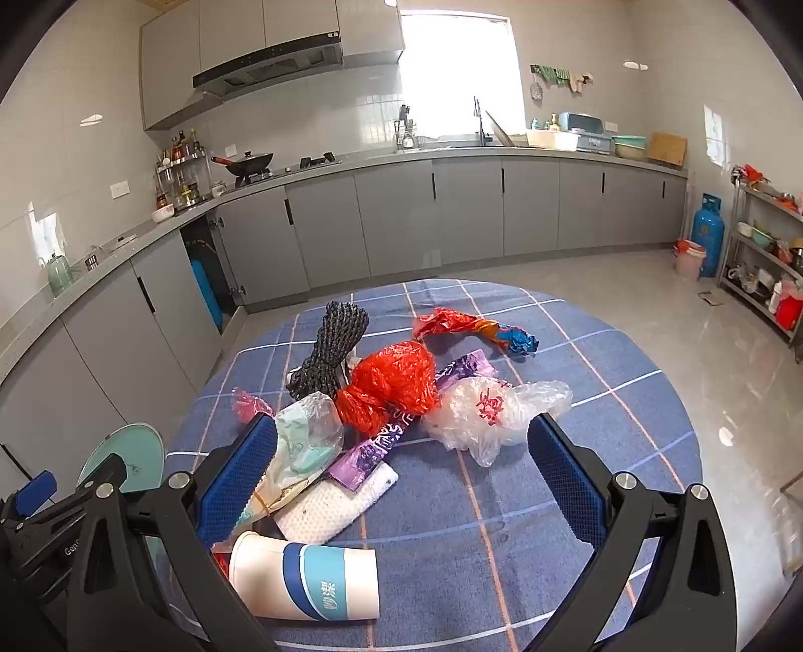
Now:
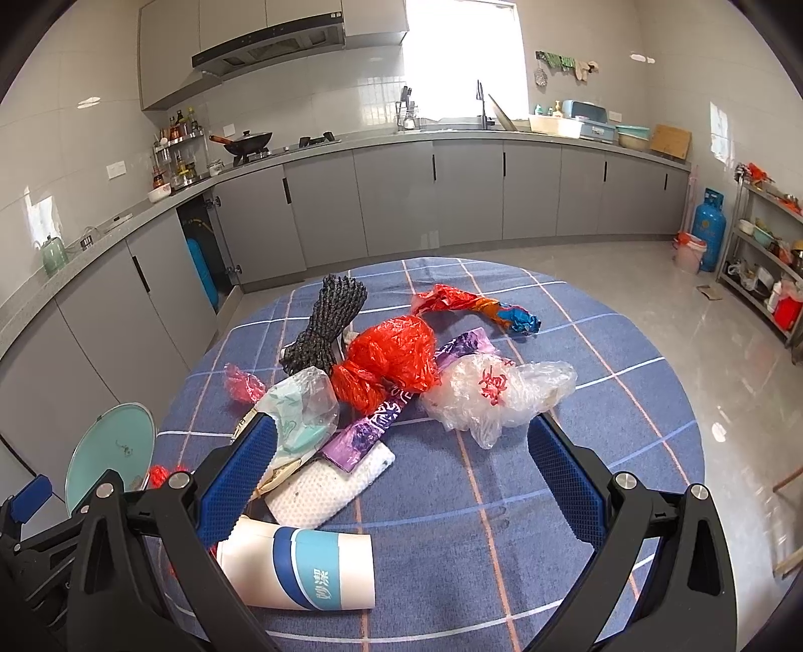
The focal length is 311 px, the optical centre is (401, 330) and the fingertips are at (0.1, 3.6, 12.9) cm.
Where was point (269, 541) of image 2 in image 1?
[279, 556]
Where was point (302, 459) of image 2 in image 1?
[309, 479]
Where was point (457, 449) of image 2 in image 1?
[458, 467]
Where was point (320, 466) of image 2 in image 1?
[327, 485]
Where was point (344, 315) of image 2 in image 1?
[347, 341]
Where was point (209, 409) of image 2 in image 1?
[218, 431]
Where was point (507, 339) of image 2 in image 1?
[506, 359]
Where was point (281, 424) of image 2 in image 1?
[289, 446]
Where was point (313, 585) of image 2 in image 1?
[320, 596]
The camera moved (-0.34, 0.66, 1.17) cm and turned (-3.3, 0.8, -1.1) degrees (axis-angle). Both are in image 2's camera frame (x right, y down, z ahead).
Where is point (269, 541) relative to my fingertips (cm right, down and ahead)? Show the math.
Same point in image 1: (279, 556)
Lens distortion: too large to triangulate
Depth by eye ≈ 13.6 cm
Right of the camera ≈ -7.6 cm
Down from the camera ≈ 12.2 cm
From the fingertips = (right, down, depth) - fingertips = (-7.6, 12.2, 13.6) - (0.1, 3.6, 12.9) = (-7.7, 8.6, 0.7) cm
Between the fingers? no
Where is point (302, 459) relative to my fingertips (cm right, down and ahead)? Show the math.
Same point in image 1: (309, 479)
Lens distortion: too large to triangulate
Depth by eye ≈ 21.1 cm
Right of the camera ≈ -7.5 cm
Down from the camera ≈ 9.7 cm
From the fingertips = (right, down, depth) - fingertips = (-7.5, 9.7, 21.1) - (0.1, 3.6, 12.9) = (-7.6, 6.1, 8.2) cm
Between the fingers? no
